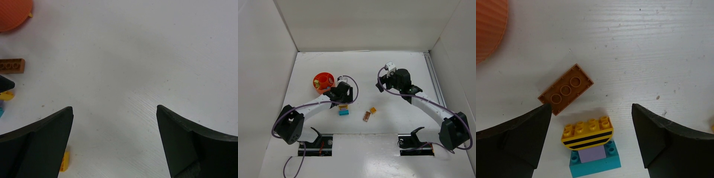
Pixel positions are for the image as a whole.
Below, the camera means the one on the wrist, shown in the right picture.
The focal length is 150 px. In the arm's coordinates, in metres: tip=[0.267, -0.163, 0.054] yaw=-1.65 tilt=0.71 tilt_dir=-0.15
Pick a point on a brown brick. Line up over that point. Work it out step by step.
Brown brick: at (566, 88)
Spot straight below the gripper: (589, 97)
Offset right in the picture: about -0.028 m
Offset up in the picture: about 0.014 m
Picture right, in the arm's axes = (cos(yaw), sin(yaw)) = (cos(-1.65), sin(-1.65)) = (-0.079, -0.997)
Picture up, in the arm's axes = (-sin(yaw), cos(yaw)) = (0.997, -0.079)
Move = offset right * picture right + offset up * picture up = -0.028 * (-0.079, -0.997) + 0.014 * (0.997, -0.079) = (0.016, 0.027) m
Goal = tip + move = (0.267, -0.163) + (0.016, 0.027) = (0.283, -0.136) m
Distance to move = sqrt(0.016^2 + 0.027^2) = 0.031 m
Lined up to begin with (within 0.02 m)? 0.031 >= 0.02, so no
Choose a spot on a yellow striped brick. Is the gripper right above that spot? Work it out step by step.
Yellow striped brick: at (587, 133)
Spot straight below the gripper: (589, 97)
Offset right in the picture: about -0.003 m
Offset up in the picture: about -0.036 m
Picture right, in the arm's axes = (cos(yaw), sin(yaw)) = (cos(-1.65), sin(-1.65)) = (-0.079, -0.997)
Picture up, in the arm's axes = (-sin(yaw), cos(yaw)) = (0.997, -0.079)
Move = offset right * picture right + offset up * picture up = -0.003 * (-0.079, -0.997) + (-0.036) * (0.997, -0.079) = (-0.036, 0.006) m
Goal = tip + move = (0.267, -0.163) + (-0.036, 0.006) = (0.231, -0.157) m
Distance to move = sqrt((-0.036)^2 + 0.006^2) = 0.036 m
Lined up (within 0.02 m)? 0.036 >= 0.02, so no
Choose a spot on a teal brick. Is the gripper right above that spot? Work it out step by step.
Teal brick: at (595, 165)
Spot straight below the gripper: (589, 97)
Offset right in the picture: about 0.005 m
Offset up in the picture: about -0.081 m
Picture right, in the arm's axes = (cos(yaw), sin(yaw)) = (cos(-1.65), sin(-1.65)) = (-0.079, -0.997)
Picture up, in the arm's axes = (-sin(yaw), cos(yaw)) = (0.997, -0.079)
Move = offset right * picture right + offset up * picture up = 0.005 * (-0.079, -0.997) + (-0.081) * (0.997, -0.079) = (-0.081, 0.001) m
Goal = tip + move = (0.267, -0.163) + (-0.081, 0.001) = (0.186, -0.162) m
Distance to move = sqrt((-0.081)^2 + 0.001^2) = 0.081 m
Lined up (within 0.02 m)? 0.081 >= 0.02, so no
